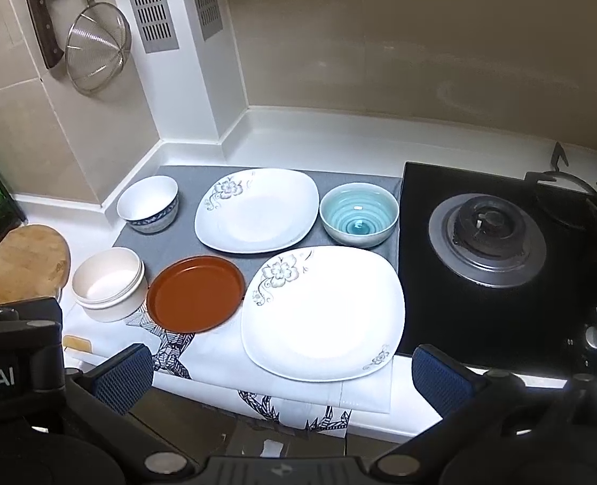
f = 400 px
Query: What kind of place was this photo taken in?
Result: A kitchen countertop
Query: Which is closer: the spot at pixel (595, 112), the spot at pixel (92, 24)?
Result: The spot at pixel (92, 24).
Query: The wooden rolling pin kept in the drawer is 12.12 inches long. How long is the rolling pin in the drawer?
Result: The rolling pin is 12.12 inches long.
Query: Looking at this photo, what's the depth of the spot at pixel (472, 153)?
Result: 75.6 cm.
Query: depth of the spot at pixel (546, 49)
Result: 56.4 cm.
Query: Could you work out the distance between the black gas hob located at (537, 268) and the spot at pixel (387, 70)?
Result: 45.7 cm.
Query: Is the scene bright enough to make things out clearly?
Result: Yes, the scene is well lit and the main objects are easy to make out.
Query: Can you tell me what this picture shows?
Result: A robot's gripper reaches toward a kitchen counter where white plates, several bowls and a round brown dish sit on cloths beside a black stove.
